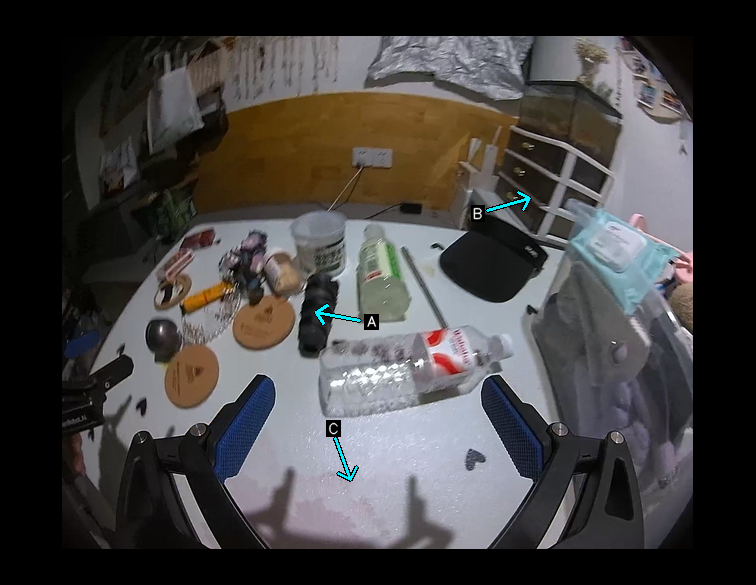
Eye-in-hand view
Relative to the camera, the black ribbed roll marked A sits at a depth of 29 cm.
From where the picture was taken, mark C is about 19 cm away.
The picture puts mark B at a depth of 54 cm.
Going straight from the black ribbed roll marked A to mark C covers 19 cm.
